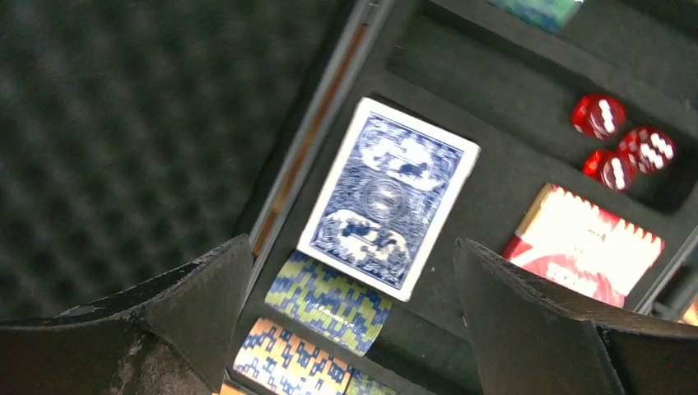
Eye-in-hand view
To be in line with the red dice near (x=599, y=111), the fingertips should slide 13.0 cm right.
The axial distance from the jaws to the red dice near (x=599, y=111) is 7.3 cm.
